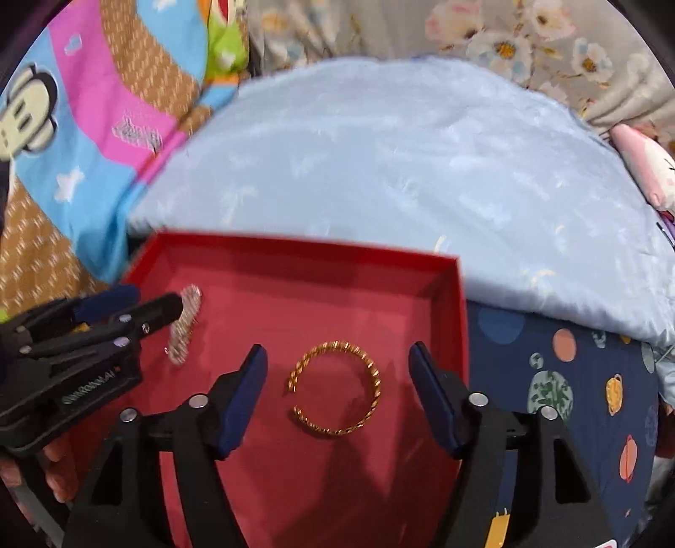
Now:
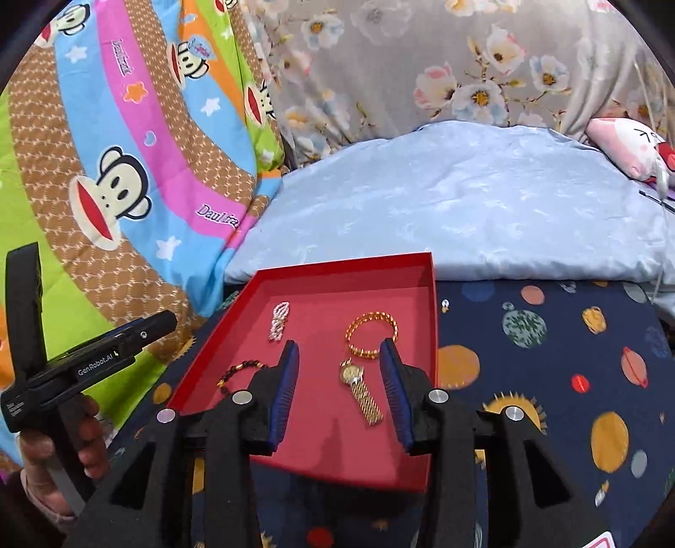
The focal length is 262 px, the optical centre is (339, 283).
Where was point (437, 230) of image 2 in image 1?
[455, 204]
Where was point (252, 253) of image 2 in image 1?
[168, 191]
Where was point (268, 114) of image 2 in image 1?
[238, 14]
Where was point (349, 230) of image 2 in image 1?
[312, 169]
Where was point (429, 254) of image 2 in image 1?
[455, 260]
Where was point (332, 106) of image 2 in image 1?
[321, 15]
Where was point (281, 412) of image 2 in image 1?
on the gripper
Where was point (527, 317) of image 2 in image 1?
[556, 385]
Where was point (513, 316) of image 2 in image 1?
[542, 383]
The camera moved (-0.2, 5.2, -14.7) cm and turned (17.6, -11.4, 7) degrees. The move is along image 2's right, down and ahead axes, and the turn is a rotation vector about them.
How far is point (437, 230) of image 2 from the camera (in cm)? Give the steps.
Match in image 1: (455, 204)
Lens distortion: too large to triangulate
Estimated depth: about 34.0 cm
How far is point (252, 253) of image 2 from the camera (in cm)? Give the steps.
Match in image 1: (168, 191)
Lens distortion: too large to triangulate
Estimated depth: about 44.3 cm
